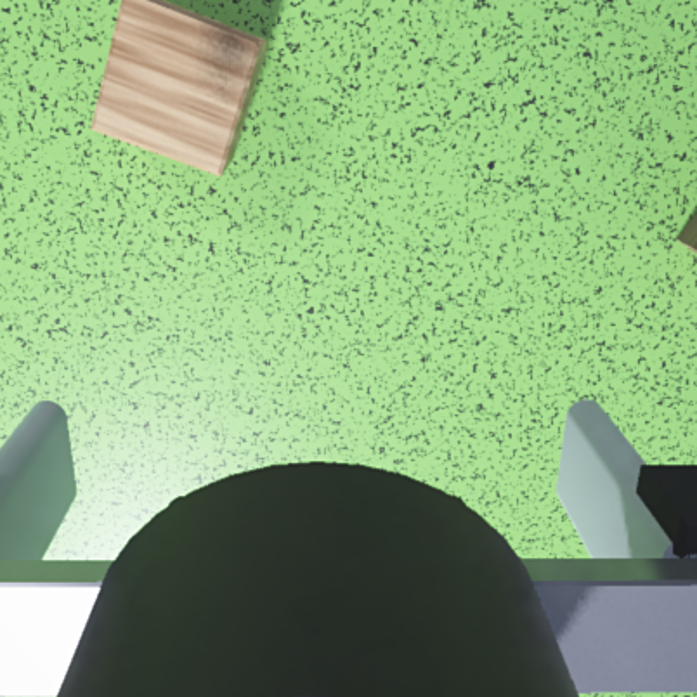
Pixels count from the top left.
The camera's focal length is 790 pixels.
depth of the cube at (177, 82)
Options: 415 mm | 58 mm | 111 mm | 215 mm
215 mm
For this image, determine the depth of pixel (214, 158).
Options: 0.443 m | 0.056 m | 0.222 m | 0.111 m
0.222 m
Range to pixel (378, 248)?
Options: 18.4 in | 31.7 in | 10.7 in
10.7 in
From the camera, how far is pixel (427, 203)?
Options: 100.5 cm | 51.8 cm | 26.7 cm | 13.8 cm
26.7 cm
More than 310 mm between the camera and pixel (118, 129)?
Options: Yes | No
No
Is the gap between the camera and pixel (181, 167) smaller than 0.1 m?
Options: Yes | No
No
